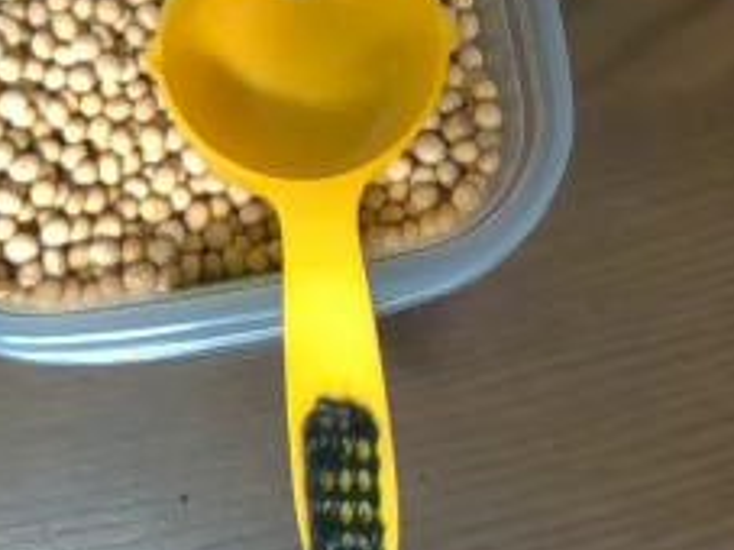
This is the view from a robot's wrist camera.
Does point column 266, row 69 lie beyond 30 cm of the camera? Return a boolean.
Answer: false
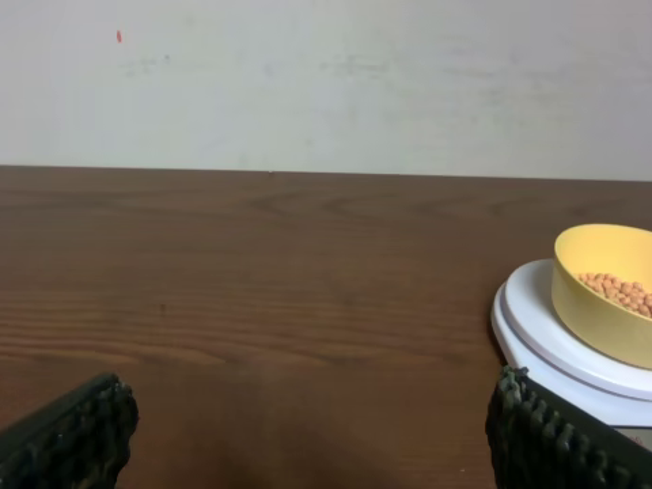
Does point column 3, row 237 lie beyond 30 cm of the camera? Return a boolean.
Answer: true
